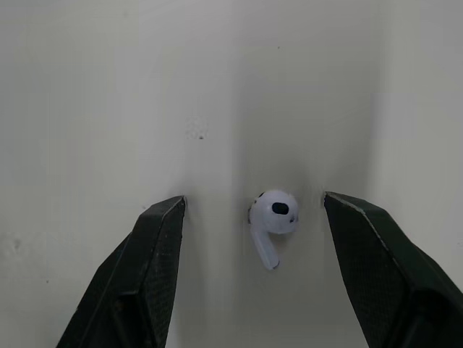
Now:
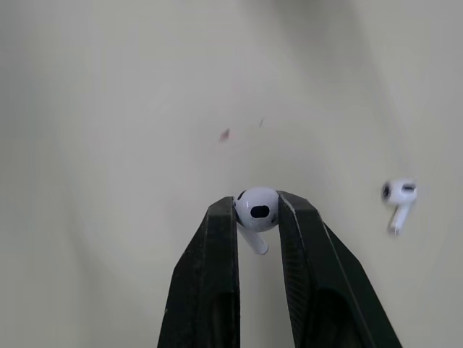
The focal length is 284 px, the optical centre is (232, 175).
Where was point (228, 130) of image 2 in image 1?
out of view
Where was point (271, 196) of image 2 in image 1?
moved
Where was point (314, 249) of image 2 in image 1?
on the gripper
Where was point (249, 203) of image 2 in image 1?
moved
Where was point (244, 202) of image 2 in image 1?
moved
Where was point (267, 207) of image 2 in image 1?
moved
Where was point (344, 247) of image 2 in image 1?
on the gripper
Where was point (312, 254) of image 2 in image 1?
on the gripper
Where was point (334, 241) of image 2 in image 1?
on the gripper
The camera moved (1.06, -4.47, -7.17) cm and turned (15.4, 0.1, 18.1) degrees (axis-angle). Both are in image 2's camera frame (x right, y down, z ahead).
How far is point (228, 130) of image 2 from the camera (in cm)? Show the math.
Same point in image 1: out of view, so can't triangulate
Depth by eye ≈ 17.0 cm
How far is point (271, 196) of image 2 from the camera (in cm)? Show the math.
Same point in image 1: it moved, so can't triangulate
Depth by eye ≈ 9.5 cm
